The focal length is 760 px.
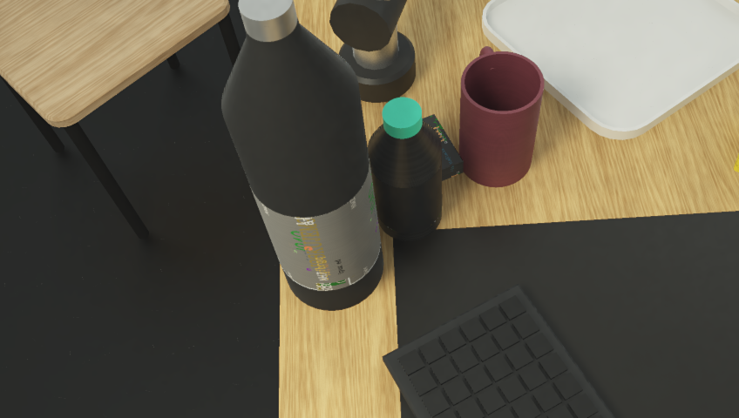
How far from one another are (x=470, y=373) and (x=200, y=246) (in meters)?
1.287

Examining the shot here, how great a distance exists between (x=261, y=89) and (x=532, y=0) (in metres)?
0.480

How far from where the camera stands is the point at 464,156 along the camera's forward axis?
698mm

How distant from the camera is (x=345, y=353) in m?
0.636

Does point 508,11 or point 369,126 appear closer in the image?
point 369,126

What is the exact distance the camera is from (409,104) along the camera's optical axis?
0.581m

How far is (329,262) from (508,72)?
0.238 m

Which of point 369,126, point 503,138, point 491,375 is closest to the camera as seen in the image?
point 491,375

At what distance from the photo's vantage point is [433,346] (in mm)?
613

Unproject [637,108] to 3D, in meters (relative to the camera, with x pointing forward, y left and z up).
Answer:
(0.740, -0.260, 0.097)

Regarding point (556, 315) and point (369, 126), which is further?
point (369, 126)

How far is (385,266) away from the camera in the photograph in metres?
0.676

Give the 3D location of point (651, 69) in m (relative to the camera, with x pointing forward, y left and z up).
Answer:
(0.764, -0.282, 0.140)

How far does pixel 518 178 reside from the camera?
70.6cm

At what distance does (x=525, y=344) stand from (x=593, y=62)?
1.058 feet

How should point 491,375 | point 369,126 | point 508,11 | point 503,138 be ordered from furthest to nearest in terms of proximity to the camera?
point 508,11
point 369,126
point 503,138
point 491,375

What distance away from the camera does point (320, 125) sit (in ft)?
1.500

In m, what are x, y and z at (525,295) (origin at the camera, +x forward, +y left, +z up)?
(0.633, -0.130, -0.072)

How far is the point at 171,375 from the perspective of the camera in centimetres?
162.9

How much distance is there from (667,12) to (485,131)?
0.303m

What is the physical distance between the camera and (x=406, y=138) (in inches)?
22.84

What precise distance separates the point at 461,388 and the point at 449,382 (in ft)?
0.037

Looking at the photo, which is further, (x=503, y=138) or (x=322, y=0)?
(x=322, y=0)
